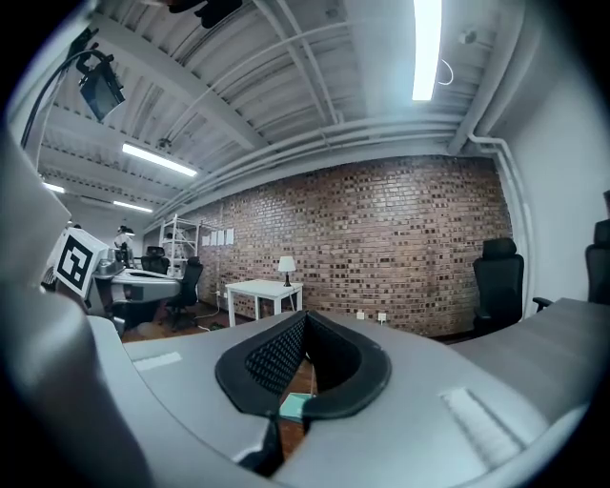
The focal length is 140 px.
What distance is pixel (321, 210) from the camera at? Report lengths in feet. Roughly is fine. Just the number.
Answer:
6
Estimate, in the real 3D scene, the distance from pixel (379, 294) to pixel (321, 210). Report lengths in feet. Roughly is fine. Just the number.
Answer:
4
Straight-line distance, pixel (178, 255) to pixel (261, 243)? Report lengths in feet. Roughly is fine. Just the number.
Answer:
8
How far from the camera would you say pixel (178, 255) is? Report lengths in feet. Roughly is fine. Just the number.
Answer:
9
